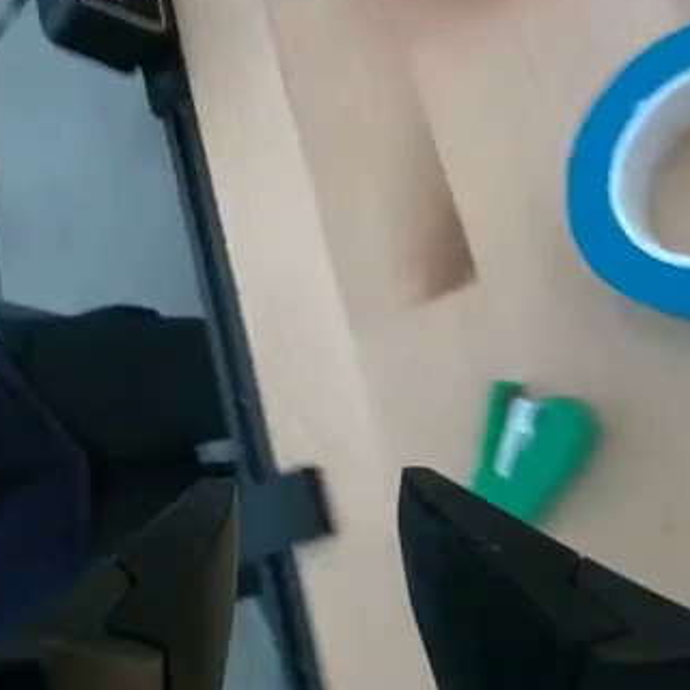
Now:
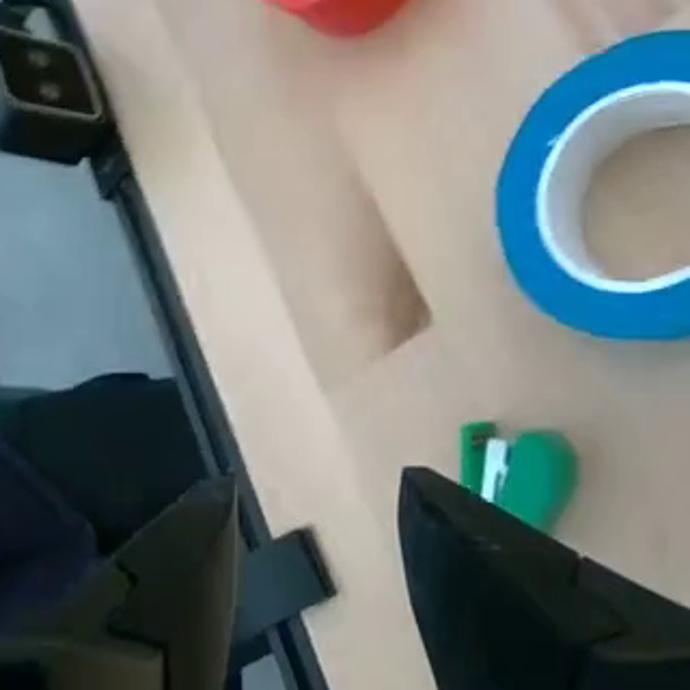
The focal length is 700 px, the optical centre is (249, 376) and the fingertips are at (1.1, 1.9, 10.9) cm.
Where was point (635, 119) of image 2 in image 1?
out of view
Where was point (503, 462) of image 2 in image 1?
[527, 423]
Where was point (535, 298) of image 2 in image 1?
[592, 264]
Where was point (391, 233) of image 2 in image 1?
[448, 185]
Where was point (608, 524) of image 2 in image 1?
[620, 493]
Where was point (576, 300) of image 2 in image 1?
[634, 271]
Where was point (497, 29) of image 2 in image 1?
out of view
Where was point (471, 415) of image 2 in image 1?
[502, 373]
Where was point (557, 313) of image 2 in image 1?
[611, 282]
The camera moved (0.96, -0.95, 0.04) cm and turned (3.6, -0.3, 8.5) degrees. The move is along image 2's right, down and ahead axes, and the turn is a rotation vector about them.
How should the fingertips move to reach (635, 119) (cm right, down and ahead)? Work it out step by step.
Match in image 1: out of view, so can't triangulate
Depth by eye ~ 15.5 cm
Right of the camera = (x - centre x) * depth / focal length = (635 - 249) * 15.5 / 700 = 8.5 cm
Down from the camera = (y - centre y) * depth / focal length = (119 - 376) * 15.5 / 700 = -5.7 cm
From the fingertips = (right, down, depth) - fingertips = (8.5, -5.7, 15.5) - (1.1, 1.9, 10.9) = (7.4, -7.6, 4.6) cm
Would closing now pinch that exact spot? no
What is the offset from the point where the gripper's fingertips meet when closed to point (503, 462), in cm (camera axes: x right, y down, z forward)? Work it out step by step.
Match in image 1: (527, 423)
Lens distortion: small
With the camera's turn undone = (527, 423) rotated by (-3.6, 0.3, -8.5) degrees = (540, 425)
Parallax in x = 540 - 503 = 37 px
Pixels from centre = 540 - 249 = 291 px
Depth = (focal length * move right - pixels from centre * move ahead) / parallax = (700 * 0.96 - 291 * 0.04) / 37 = (672 - 11.64) / 37 = 660.36 / 37 = 17.8 cm
Right of the camera = (x - centre x) * depth / focal length = (503 - 249) * 17.8 / 700 = 6.5 cm
Down from the camera = (y - centre y) * depth / focal length = (462 - 376) * 17.8 / 700 = 2.2 cm
From the fingertips = (right, down, depth) - fingertips = (6.5, 2.2, 17.8) - (1.1, 1.9, 10.9) = (5.4, 0.3, 6.9) cm
Would closing now pinch that exact spot? no
